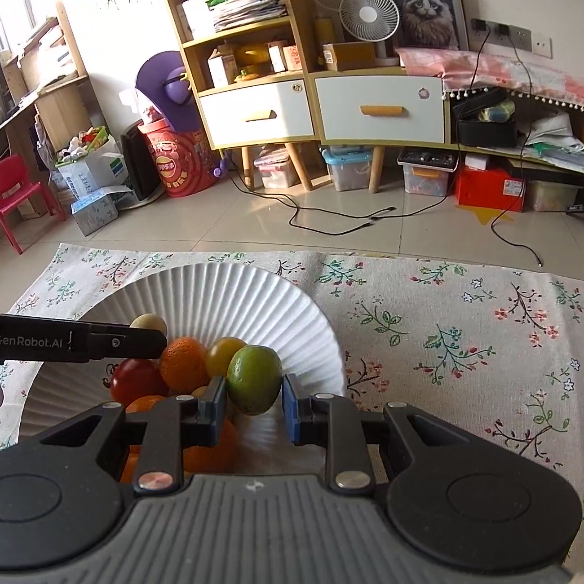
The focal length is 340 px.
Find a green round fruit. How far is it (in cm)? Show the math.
Pixel: (254, 368)
Endpoints: (251, 415), (256, 346)
Size in pixels = sqrt((256 - 251)^2 + (415 - 346)^2) = 69 px
Actual size ≈ 3.0 cm
Distance from the camera = focal length * actual size / size in pixels = 340 * 3.0 / 69 = 14.8 cm
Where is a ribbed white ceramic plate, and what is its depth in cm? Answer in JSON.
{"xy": [207, 303], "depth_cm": 23.7}
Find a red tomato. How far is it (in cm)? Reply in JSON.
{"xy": [137, 378], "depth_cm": 19.5}
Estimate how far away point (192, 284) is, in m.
0.244
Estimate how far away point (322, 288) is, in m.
0.258
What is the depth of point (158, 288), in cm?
25.1
